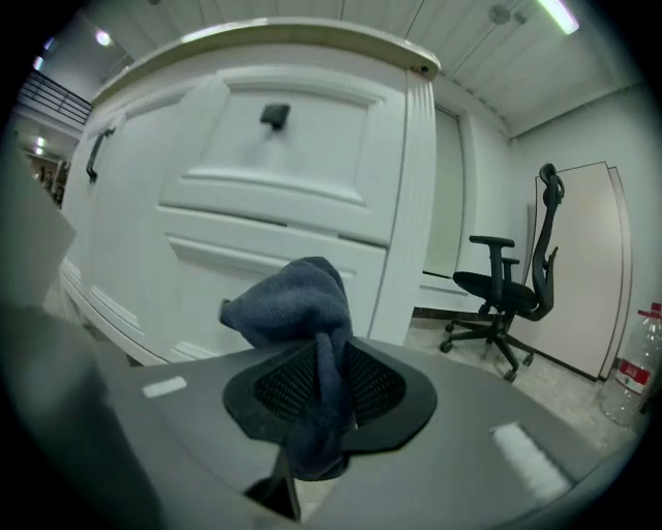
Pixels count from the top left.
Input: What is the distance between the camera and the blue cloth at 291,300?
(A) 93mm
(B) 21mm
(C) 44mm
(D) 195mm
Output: A
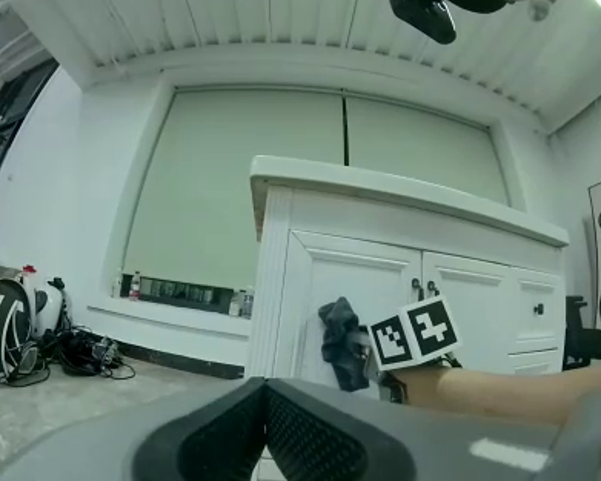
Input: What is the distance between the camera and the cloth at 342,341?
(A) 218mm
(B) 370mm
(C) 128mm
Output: B
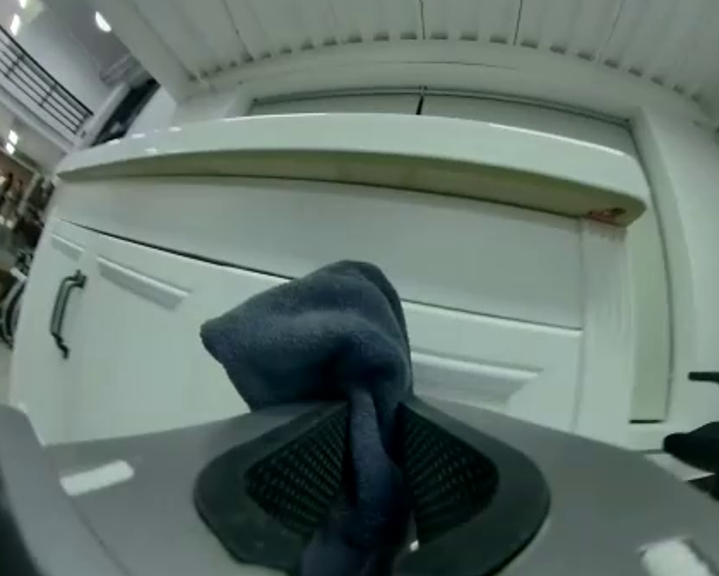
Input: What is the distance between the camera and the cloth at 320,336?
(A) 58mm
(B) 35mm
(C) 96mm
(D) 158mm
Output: C
